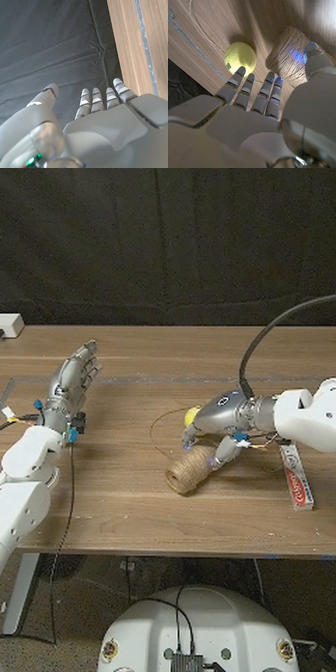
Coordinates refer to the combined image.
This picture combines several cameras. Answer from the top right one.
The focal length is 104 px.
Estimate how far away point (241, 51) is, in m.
0.196
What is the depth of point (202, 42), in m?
0.280
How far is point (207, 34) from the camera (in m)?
0.250
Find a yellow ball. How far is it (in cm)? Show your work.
Pixel: (240, 55)
Opposite edges: (224, 56), (256, 60)
Span in pixels = √((256 − 224)² + (60 − 56)²) = 32 px
True span ≈ 6.3 cm
Distance = focal length × true span ÷ span in pixels = 104 × 6.3 ÷ 32 = 20.5 cm
